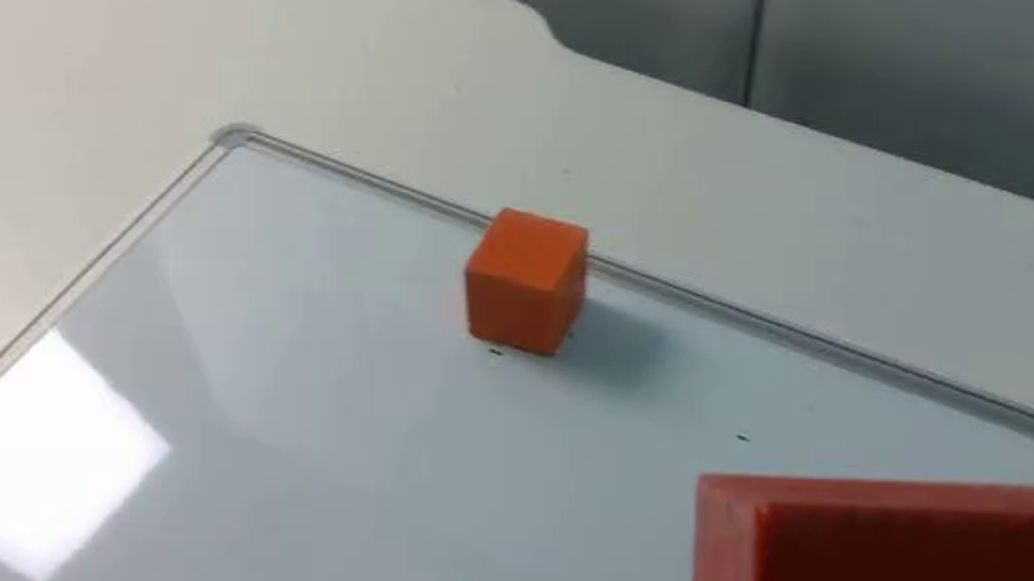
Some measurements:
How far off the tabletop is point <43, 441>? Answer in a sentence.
Its height is 0.0 in.
